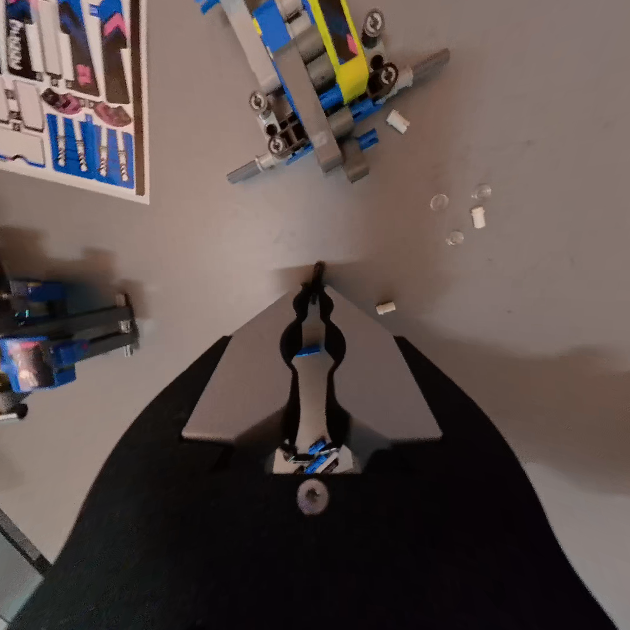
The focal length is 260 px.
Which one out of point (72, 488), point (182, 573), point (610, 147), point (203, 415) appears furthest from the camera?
point (72, 488)

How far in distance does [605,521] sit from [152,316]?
1.248 feet

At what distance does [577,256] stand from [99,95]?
25.2 cm

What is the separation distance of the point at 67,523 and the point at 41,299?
0.234 metres

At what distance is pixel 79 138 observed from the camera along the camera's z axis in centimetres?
12.9

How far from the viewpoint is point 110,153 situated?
131 millimetres

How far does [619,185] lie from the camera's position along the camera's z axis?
130 mm

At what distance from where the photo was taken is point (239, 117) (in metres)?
0.124

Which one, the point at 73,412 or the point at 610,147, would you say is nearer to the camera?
the point at 610,147

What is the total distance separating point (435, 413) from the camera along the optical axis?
7.0 centimetres

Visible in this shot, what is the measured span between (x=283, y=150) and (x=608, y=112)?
0.149 meters

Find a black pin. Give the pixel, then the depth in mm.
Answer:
[317,278], 146 mm

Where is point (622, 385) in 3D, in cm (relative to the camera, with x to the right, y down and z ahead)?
(19.8, 4.5, 17.0)

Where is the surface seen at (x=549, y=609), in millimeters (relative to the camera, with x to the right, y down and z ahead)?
(34, 43, 38)

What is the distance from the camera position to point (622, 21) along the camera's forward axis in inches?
4.28

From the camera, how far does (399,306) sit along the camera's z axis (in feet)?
0.513

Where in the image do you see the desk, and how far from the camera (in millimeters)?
(511, 306), 154 millimeters

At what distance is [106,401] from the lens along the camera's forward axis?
0.186 m

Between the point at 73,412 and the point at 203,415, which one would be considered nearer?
the point at 203,415
